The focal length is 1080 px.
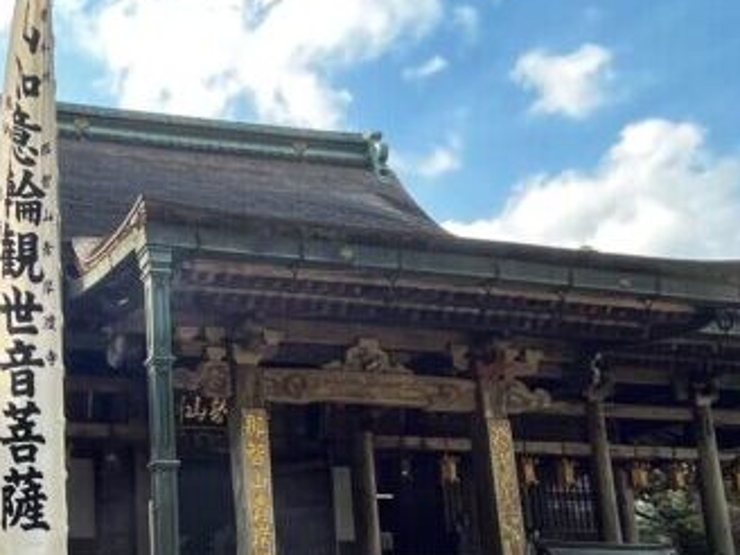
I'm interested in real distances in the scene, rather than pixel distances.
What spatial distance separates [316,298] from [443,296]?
1.69m

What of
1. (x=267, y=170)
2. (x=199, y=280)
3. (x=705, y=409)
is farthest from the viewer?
(x=267, y=170)

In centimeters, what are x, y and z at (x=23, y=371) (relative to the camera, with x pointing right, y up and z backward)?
(-263, -71, -797)

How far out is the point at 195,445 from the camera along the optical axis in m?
17.6

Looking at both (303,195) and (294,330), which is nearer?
(294,330)

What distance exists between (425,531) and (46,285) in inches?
506

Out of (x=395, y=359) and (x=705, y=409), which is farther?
(x=705, y=409)

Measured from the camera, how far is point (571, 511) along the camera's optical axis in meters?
20.1

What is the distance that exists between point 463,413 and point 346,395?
128 inches

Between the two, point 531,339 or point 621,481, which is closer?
point 531,339

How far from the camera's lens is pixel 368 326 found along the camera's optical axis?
51.1 ft

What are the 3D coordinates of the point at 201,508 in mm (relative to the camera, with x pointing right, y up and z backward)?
(-2864, -3935, -17954)

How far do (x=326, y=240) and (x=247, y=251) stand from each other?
3.92 ft

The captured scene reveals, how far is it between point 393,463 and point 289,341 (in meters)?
5.49

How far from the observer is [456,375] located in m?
16.4

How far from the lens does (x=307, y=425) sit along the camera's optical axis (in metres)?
18.6

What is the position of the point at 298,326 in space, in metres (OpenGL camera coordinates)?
(-1.02, -0.69, -15.16)

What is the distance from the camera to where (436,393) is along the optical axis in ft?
51.7

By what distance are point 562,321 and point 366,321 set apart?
9.75ft

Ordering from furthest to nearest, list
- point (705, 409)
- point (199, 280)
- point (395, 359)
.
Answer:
1. point (705, 409)
2. point (395, 359)
3. point (199, 280)

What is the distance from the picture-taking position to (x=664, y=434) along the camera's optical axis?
69.5 feet

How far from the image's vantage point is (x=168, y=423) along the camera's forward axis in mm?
10511

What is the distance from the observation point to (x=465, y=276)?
13.8m
